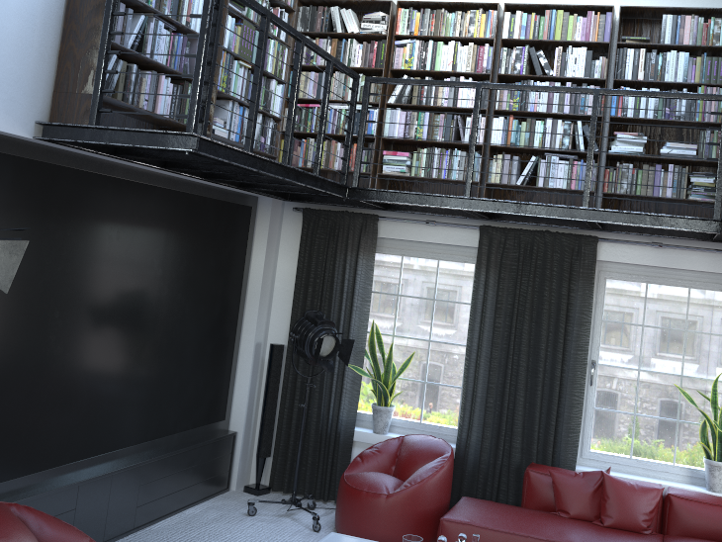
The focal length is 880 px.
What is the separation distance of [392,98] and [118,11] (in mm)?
2800

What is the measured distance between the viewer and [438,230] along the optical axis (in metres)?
7.19

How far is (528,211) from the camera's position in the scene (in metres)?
6.02

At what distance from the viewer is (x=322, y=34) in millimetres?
7310

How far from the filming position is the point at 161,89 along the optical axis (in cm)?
523

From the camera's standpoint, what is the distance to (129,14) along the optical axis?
14.9 feet

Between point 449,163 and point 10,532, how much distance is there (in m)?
4.15

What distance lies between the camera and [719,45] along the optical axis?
6.24m

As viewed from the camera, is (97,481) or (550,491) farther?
(550,491)

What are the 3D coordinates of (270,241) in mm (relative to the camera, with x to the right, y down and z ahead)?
(-763, -251, 7484)

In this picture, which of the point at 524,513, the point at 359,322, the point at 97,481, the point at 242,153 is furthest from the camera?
the point at 359,322

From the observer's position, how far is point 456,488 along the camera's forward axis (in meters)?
7.00

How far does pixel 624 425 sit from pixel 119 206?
4086 millimetres

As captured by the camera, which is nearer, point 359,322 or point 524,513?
point 524,513

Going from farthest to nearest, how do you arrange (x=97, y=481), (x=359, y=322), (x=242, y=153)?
(x=359, y=322) → (x=97, y=481) → (x=242, y=153)

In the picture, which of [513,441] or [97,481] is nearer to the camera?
[97,481]

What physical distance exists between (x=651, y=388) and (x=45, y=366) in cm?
434

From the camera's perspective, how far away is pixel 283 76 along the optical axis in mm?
6710

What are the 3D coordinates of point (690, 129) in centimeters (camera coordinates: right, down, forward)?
(253, -108, 653)

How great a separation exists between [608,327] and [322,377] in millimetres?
2363

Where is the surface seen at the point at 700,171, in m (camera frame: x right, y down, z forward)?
(2.58, -0.75, 6.50)

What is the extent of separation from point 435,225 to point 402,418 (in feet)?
5.34

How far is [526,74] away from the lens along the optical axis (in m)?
6.75
